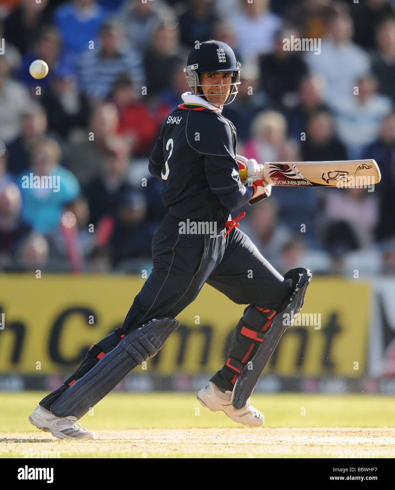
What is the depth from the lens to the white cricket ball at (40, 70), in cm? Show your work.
Opposite edges: (38, 59), (38, 79)
True size across the view ≈ 17.8 cm
Size in the image = 79 - 59 = 20 px
Focal length ≈ 740 px
Distance from the camera = focal length · true size / size in the image = 740 · 17.8 / 20 = 658.6 cm
